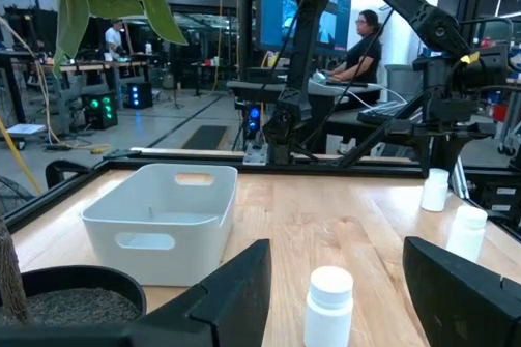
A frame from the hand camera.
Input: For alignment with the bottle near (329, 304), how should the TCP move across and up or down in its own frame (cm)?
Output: right by 1.1 centimetres, down by 12.7 centimetres
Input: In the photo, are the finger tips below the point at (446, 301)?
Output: no
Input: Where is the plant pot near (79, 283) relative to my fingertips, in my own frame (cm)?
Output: left by 18.0 centimetres, down by 9.5 centimetres, forward by 11.4 centimetres
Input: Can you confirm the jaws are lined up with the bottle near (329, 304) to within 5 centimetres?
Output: no
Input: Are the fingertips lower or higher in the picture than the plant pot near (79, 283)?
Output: higher
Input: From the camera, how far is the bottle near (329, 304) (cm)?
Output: approximately 27.7 centimetres
